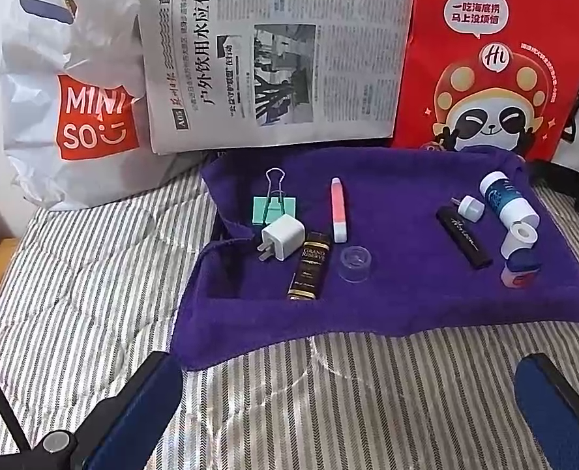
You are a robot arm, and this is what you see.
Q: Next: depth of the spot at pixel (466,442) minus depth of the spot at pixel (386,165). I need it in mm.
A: -193 mm
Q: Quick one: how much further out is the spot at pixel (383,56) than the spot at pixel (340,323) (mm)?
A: 77 mm
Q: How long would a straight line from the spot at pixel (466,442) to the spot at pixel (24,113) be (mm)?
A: 488 mm
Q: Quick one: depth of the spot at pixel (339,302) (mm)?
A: 285 mm
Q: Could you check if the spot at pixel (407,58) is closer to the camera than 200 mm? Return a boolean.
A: False
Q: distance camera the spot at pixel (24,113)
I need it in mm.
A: 334 mm
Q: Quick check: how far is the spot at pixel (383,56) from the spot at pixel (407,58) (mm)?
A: 26 mm
